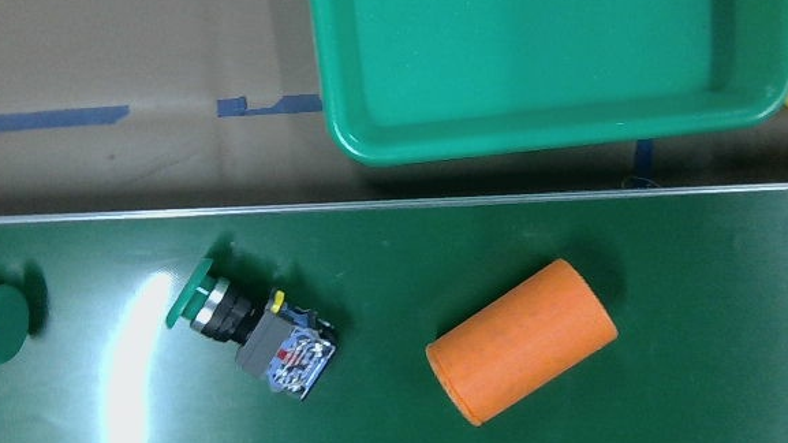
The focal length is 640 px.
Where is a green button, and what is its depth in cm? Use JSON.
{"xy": [0, 324], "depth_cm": 30.2}
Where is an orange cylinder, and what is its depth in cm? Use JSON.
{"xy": [541, 328], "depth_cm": 29.7}
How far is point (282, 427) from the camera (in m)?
0.333
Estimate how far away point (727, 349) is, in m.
0.326
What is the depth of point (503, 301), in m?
0.309
